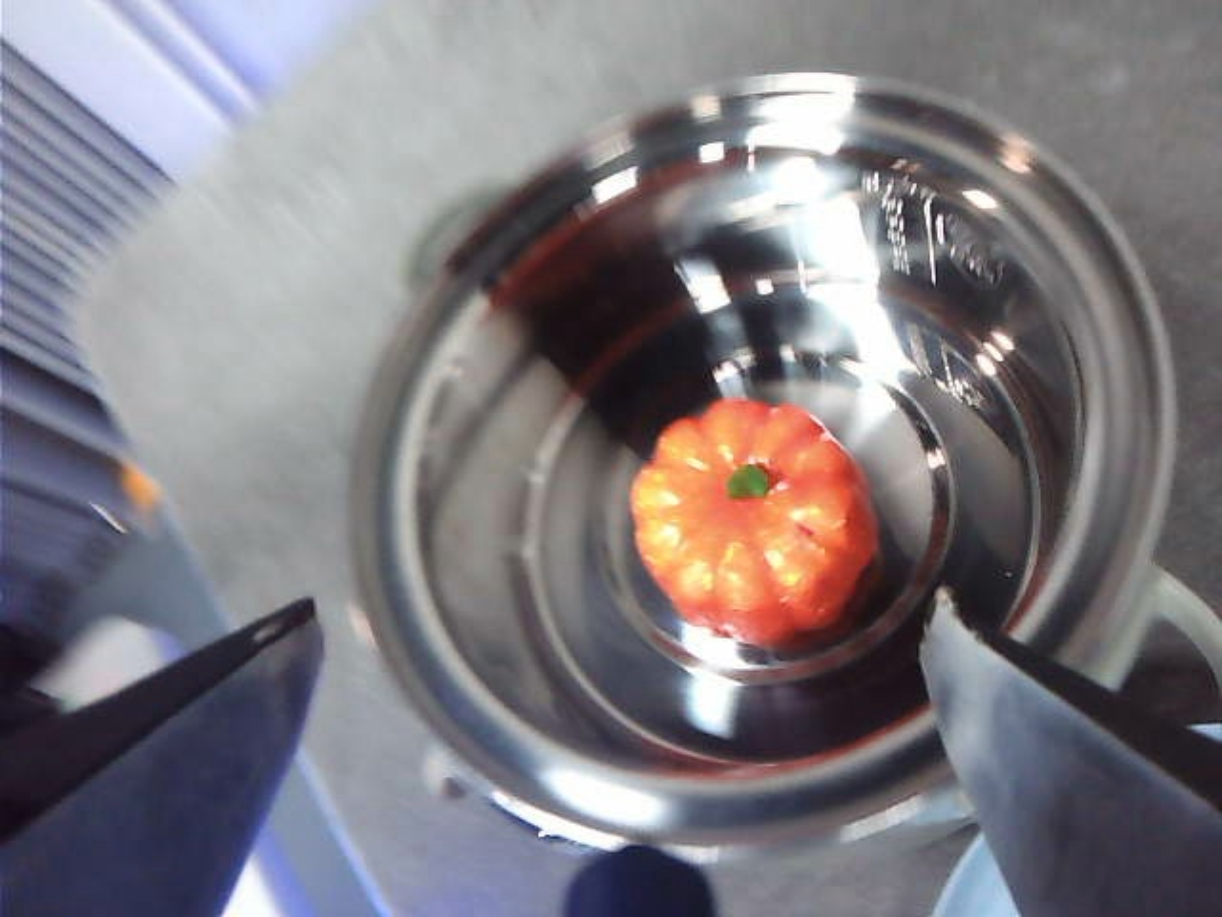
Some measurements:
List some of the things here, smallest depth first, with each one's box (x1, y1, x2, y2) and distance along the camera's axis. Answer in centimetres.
- orange toy pumpkin: [630, 399, 876, 646], 25.9 cm
- stainless steel pot: [353, 75, 1174, 854], 29.1 cm

